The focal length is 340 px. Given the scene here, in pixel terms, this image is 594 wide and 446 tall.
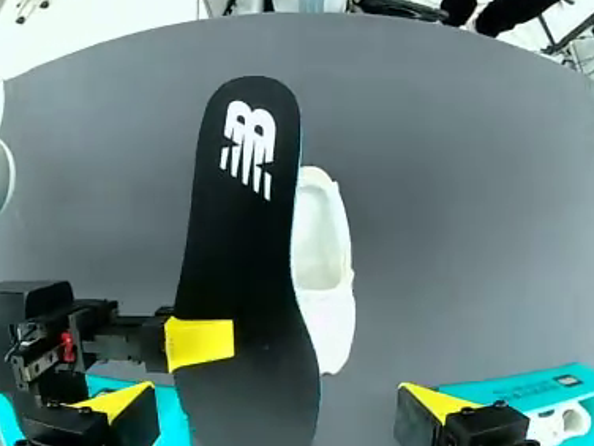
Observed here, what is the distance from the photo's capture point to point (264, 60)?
519mm

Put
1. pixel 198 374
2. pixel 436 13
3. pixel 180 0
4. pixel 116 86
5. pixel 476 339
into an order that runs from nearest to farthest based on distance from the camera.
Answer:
1. pixel 198 374
2. pixel 476 339
3. pixel 116 86
4. pixel 436 13
5. pixel 180 0

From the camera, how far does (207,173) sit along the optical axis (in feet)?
0.59

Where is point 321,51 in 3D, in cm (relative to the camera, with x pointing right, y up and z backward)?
(4.5, 29.5, -52.0)

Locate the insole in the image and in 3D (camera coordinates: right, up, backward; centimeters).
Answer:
(242, 304), at (-3.0, -4.5, -17.9)

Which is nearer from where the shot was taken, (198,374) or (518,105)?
(198,374)

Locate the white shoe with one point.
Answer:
(329, 279)

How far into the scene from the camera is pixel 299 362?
180 millimetres

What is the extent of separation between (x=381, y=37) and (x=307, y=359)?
55.7 cm

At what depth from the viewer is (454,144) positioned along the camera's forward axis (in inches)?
19.96

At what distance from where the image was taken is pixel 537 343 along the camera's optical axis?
481 mm

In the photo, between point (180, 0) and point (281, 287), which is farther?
point (180, 0)

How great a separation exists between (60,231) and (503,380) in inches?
33.34

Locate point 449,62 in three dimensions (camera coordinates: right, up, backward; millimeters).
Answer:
(280, 301, -519)

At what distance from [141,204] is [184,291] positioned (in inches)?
15.14

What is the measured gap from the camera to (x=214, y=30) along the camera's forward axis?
1.724ft

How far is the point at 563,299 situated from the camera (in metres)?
0.49

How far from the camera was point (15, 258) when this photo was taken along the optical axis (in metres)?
0.50

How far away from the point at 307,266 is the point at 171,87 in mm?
389
